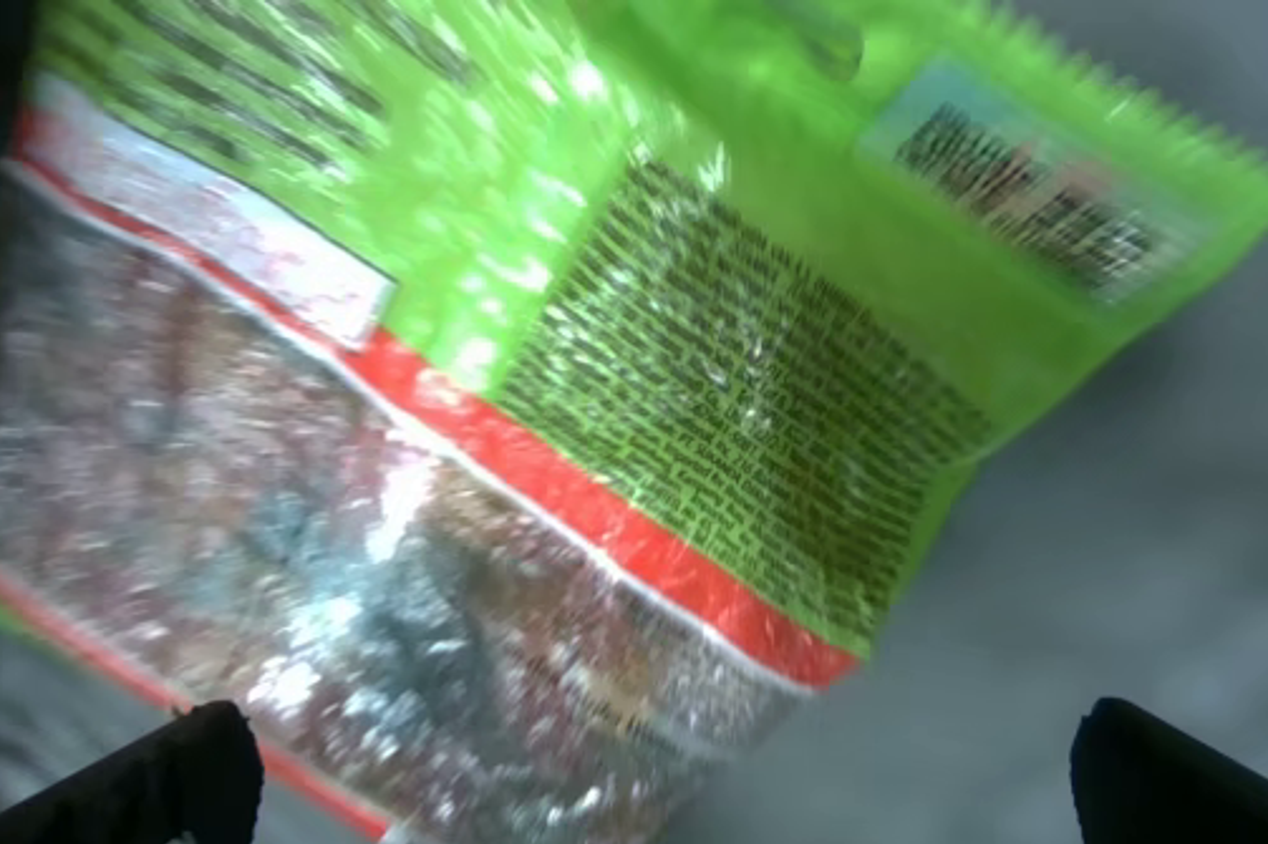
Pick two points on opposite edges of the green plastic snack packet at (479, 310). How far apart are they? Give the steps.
Actual size ≈ 13.5 cm
Opposite edges: (36, 60), (920, 559)
Size in pixels = √((920 − 36)² + (559 − 60)²) = 1015 px
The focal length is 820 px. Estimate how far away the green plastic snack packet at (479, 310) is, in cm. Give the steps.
Distance = focal length × actual size / size in pixels = 820 × 13.5 / 1015 = 10.9 cm
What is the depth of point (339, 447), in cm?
11.7
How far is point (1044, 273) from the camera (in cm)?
10.1
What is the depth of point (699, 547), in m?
0.11
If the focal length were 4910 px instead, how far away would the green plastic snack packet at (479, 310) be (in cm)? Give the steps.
Distance = focal length × actual size / size in pixels = 4910 × 13.5 / 1015 = 65.3 cm
